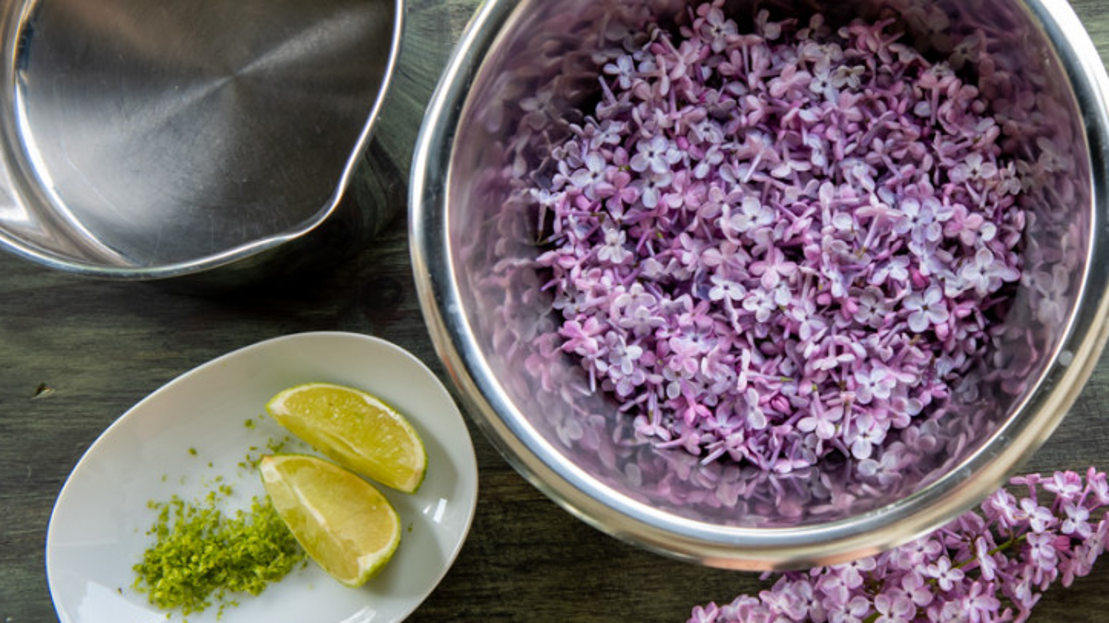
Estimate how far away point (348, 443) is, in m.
0.57
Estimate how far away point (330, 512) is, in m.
0.57
